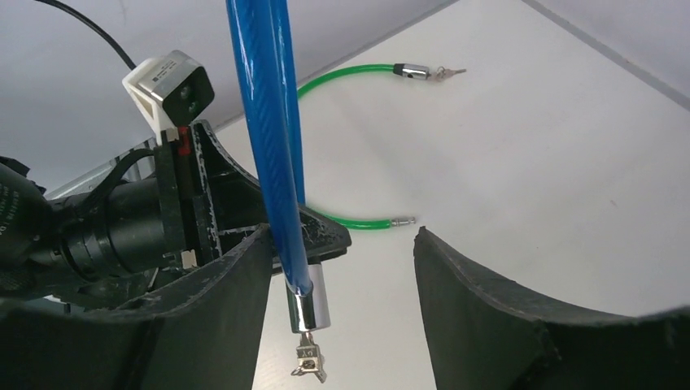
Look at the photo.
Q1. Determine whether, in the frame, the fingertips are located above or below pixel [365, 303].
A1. Above

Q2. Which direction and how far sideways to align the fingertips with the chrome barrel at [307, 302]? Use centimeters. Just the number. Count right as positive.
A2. -2.3

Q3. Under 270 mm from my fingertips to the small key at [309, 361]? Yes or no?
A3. Yes

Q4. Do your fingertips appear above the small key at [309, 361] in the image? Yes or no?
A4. Yes

